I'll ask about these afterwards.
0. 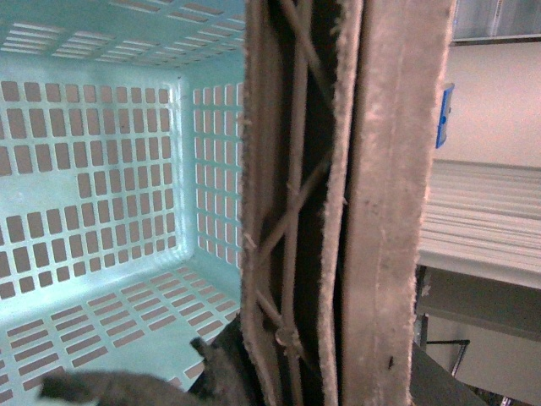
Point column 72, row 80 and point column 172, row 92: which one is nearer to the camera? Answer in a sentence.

The closer one is point column 72, row 80.

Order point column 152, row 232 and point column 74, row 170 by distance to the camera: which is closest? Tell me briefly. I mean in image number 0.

Going with point column 74, row 170.

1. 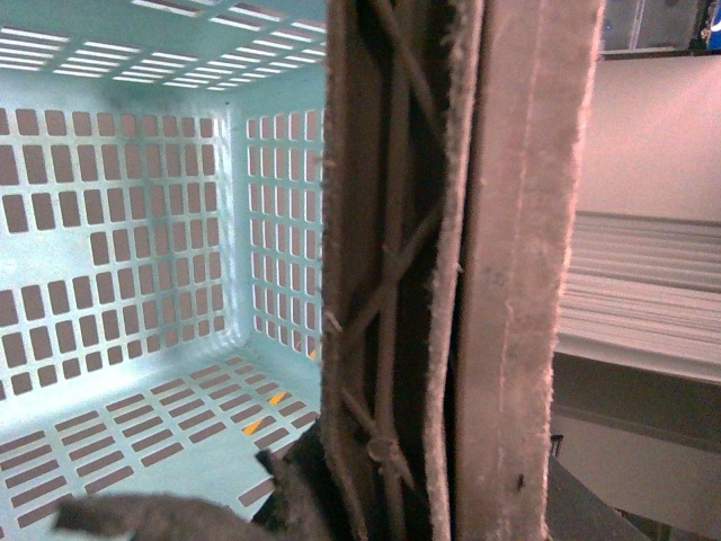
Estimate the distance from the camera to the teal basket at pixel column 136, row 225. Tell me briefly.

Maybe 303 millimeters.

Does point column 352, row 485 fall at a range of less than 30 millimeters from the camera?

no

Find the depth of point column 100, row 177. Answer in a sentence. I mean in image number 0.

The depth is 305 millimeters.

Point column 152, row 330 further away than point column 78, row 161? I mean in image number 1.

yes

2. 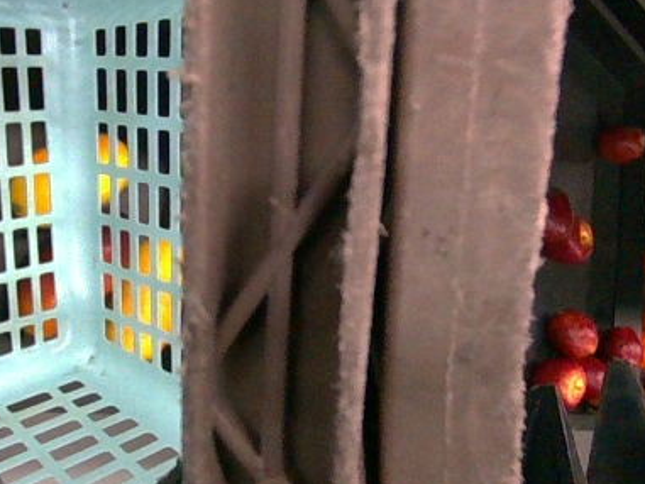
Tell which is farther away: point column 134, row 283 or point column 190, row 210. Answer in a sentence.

Point column 134, row 283 is more distant.

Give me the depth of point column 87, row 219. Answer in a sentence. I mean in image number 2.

It's 349 millimeters away.

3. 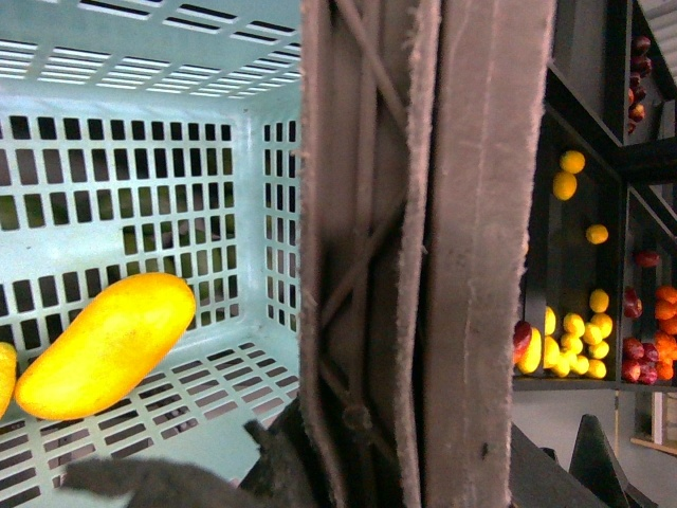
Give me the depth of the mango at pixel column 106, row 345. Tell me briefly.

Somewhere near 257 millimeters.

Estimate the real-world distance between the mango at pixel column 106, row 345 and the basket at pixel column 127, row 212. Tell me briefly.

roughly 96 millimeters

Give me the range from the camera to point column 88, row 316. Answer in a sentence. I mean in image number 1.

The camera is 299 millimeters from point column 88, row 316.

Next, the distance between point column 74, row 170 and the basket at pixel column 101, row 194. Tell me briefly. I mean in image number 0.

Approximately 31 millimeters.

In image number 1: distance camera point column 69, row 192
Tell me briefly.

Approximately 273 millimeters.

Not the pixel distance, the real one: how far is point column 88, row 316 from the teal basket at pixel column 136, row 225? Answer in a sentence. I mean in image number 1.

It's about 68 millimeters.

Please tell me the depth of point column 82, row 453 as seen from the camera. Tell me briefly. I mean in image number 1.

Around 268 millimeters.

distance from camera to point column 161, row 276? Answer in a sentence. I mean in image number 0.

I'd estimate 357 millimeters.

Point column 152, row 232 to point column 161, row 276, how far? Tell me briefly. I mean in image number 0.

Approximately 48 millimeters.

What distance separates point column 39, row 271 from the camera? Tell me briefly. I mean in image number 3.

About 267 millimeters from the camera.

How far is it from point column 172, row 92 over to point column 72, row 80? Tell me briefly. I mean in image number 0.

Roughly 87 millimeters.

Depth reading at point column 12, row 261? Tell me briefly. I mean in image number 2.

329 millimeters.

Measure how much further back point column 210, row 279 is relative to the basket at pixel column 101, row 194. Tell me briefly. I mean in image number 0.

Roughly 47 millimeters.

